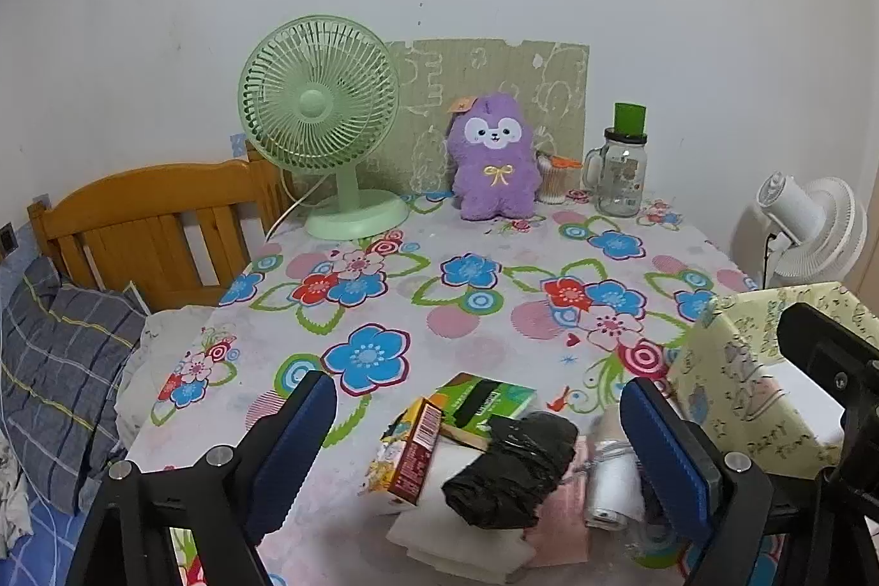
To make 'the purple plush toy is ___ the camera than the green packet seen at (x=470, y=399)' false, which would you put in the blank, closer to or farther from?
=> closer to
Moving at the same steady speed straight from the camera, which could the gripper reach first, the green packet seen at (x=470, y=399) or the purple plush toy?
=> the green packet
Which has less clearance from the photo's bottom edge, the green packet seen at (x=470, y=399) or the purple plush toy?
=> the green packet
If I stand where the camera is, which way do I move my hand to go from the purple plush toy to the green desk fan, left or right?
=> left
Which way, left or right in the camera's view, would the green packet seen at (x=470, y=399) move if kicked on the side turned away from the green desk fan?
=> left
